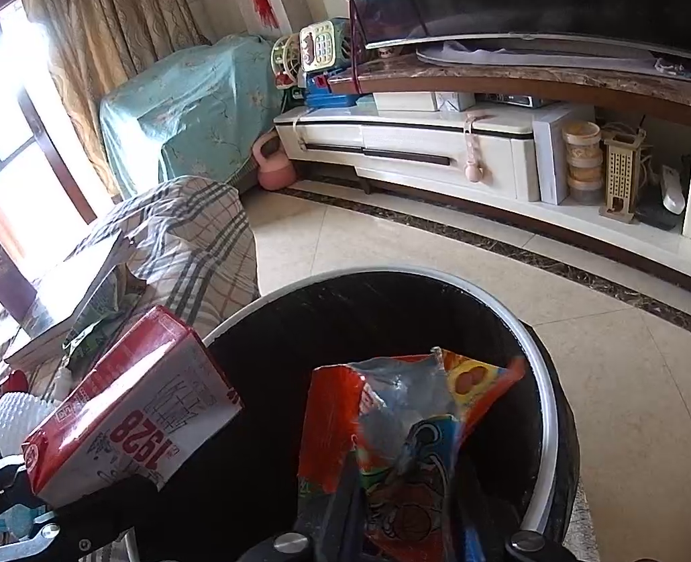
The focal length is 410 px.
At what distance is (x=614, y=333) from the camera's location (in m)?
0.70

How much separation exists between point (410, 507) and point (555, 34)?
109.0cm

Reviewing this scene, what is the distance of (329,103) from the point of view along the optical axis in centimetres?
145.4

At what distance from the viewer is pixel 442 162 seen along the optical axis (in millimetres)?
1095

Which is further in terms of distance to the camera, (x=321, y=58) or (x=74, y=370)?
(x=321, y=58)

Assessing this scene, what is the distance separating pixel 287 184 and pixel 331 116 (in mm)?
488

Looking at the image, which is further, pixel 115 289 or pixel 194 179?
pixel 194 179

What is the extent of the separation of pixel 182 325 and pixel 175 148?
164.4cm

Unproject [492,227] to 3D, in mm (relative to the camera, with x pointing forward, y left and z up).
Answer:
(1100, -402, 158)

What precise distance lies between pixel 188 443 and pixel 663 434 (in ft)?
2.36

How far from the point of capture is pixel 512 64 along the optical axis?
32.96 inches

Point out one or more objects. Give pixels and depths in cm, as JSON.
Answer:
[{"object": "crumpled orange snack wrapper", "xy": [404, 433], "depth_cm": 10.8}]

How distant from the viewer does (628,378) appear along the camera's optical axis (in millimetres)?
616

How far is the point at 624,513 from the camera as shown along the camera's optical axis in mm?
440

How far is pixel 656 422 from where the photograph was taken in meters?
0.53

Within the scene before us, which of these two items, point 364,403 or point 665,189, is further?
point 665,189

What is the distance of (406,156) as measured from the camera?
3.948ft

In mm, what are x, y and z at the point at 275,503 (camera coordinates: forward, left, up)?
(238, 49, -141)
